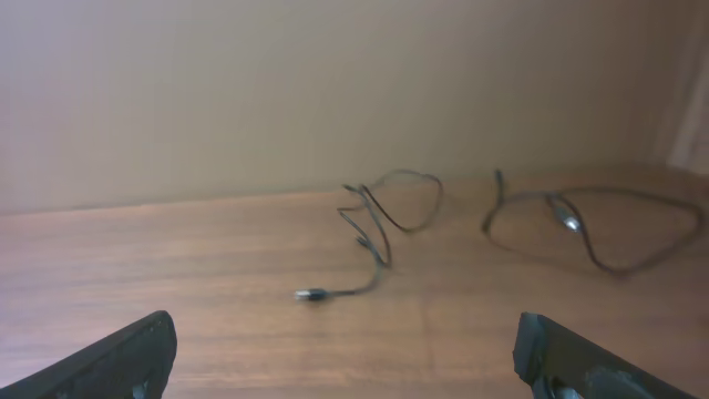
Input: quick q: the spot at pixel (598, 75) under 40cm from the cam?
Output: no
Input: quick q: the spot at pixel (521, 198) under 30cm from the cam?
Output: no
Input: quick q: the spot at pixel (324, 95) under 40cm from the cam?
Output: no
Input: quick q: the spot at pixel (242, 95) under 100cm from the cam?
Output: yes
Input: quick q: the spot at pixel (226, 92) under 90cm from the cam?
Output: yes
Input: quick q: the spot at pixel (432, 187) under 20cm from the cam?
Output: no
